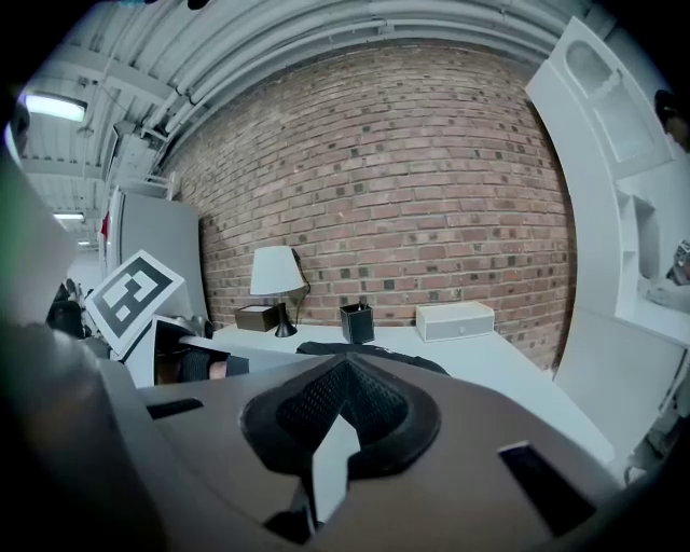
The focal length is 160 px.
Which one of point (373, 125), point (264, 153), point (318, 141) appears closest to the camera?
point (373, 125)

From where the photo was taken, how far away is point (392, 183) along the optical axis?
24.00 inches

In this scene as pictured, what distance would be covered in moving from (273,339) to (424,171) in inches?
36.70

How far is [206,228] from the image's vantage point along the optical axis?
0.915 meters

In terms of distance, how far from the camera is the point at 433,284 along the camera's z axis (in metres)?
0.610

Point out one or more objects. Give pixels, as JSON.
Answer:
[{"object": "backpack", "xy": [367, 350]}]

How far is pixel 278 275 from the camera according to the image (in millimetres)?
573

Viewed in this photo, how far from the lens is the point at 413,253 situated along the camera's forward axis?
2.032ft

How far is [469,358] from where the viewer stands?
34.9 cm

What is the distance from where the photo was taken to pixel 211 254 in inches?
36.01

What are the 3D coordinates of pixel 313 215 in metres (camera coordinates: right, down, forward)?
(-0.151, -0.266, 0.708)

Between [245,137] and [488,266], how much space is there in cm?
153.6

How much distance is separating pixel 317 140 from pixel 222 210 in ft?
2.376

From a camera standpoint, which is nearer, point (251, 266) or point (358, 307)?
point (358, 307)

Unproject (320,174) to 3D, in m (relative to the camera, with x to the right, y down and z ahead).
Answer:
(-0.119, -0.461, 0.680)

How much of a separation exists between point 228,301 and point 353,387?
1122 mm

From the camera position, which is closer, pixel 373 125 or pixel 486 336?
pixel 486 336

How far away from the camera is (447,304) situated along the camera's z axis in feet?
1.931
